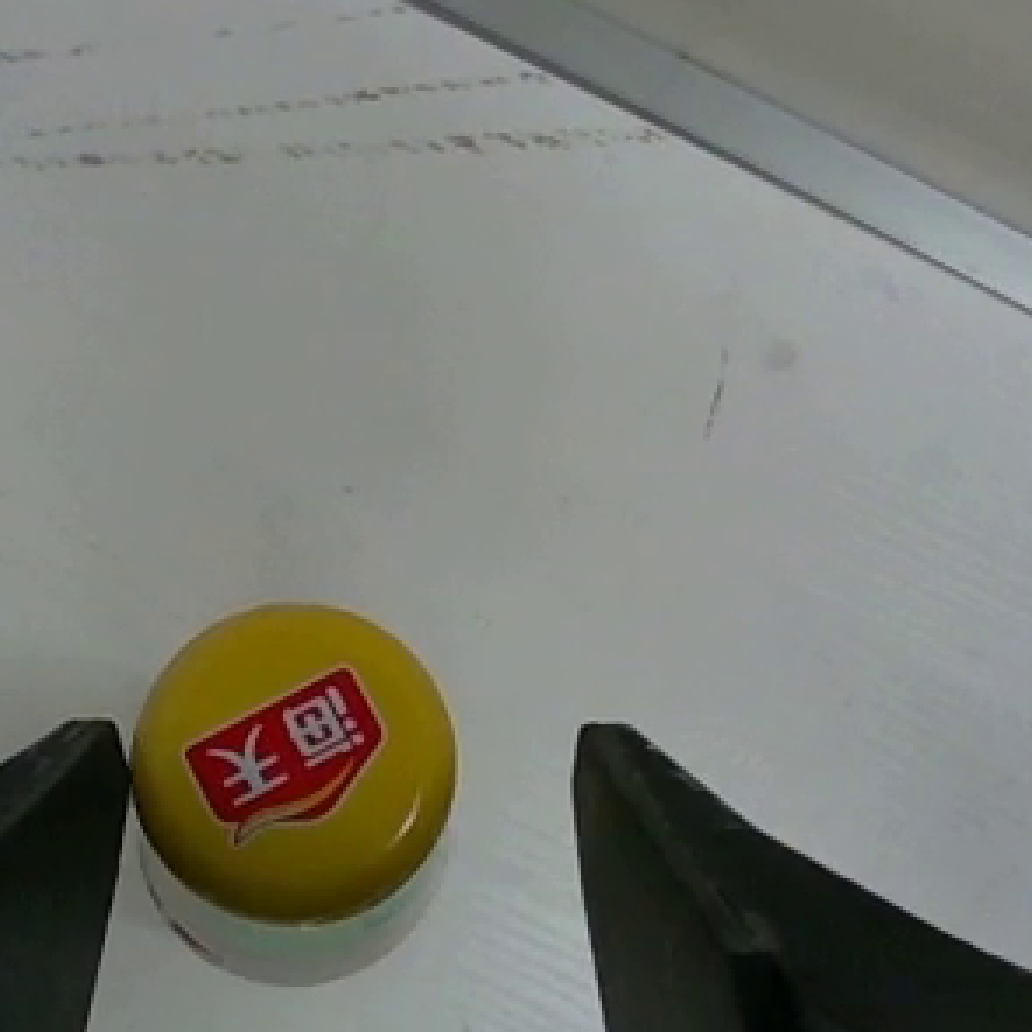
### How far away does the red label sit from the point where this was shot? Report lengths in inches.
Around 5.4 inches.

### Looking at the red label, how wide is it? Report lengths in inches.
Looks like 0.5 inches.

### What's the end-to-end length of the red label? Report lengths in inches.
About 0.8 inches.

